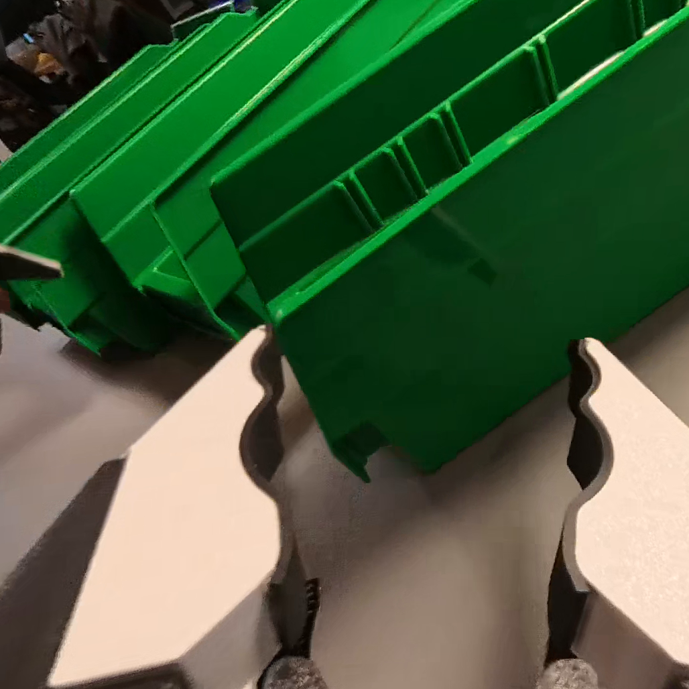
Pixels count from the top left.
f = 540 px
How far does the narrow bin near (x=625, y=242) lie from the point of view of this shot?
I'd estimate 16.0 cm.
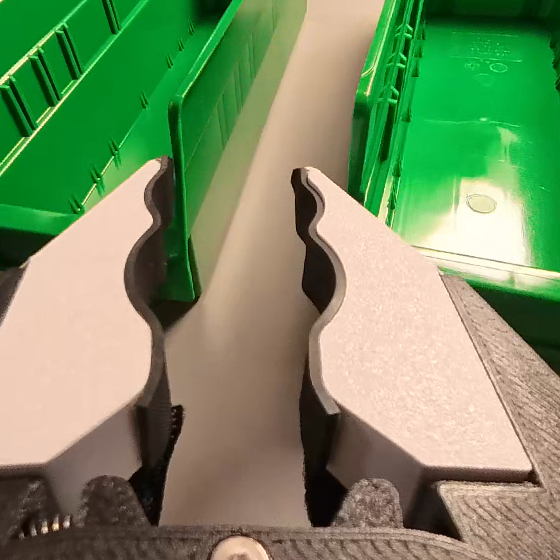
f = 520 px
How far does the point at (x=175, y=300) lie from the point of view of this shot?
I'd estimate 22.0 cm.
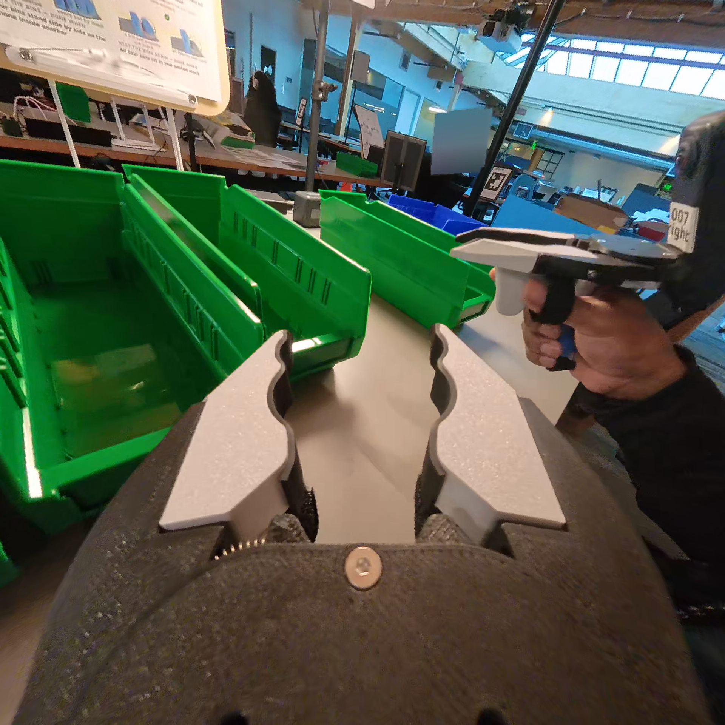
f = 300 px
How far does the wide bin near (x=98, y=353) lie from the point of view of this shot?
I'd estimate 24.6 cm.
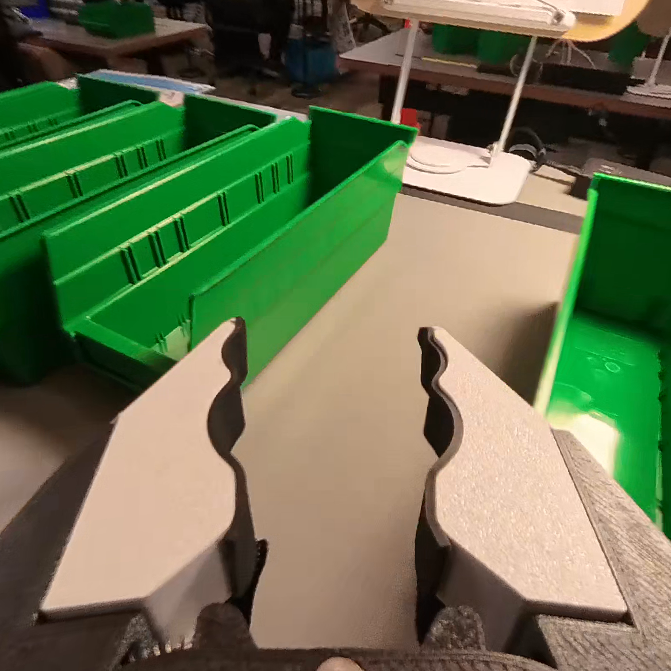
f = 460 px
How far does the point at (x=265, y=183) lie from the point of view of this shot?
I'd estimate 39.8 cm.
